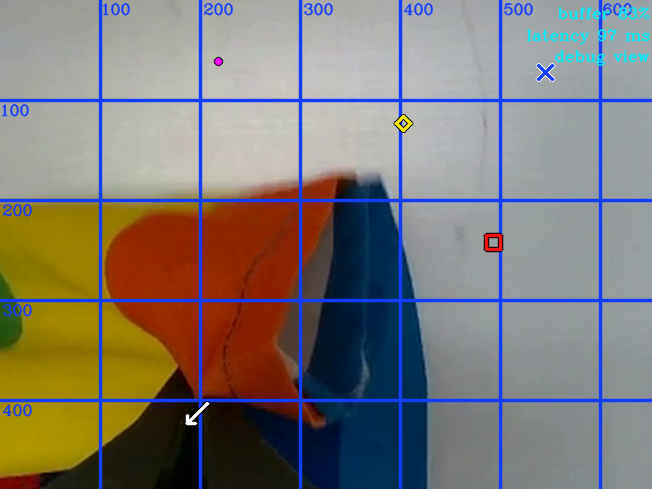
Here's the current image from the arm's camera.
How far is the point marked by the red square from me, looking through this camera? About 12.0 inches
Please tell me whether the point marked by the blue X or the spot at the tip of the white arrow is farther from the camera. The point marked by the blue X
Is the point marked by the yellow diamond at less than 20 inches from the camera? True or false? True
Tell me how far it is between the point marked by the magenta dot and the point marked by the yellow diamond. About 3.3 inches
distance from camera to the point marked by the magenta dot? About 12.2 inches
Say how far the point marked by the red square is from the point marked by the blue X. About 2.8 inches
